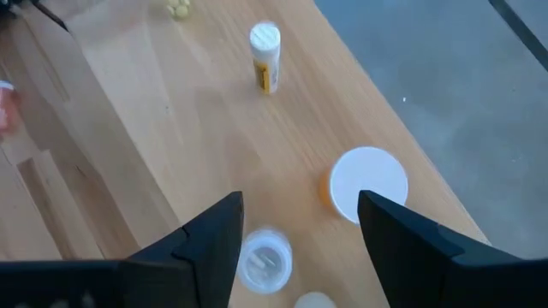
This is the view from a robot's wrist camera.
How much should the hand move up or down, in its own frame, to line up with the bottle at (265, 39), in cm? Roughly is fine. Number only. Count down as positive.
-6

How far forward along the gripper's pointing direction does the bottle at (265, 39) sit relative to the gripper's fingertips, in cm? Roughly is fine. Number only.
8

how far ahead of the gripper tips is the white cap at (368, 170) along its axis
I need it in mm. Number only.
51

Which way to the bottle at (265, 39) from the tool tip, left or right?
left

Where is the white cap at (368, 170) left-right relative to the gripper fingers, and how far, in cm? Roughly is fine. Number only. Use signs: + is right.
4

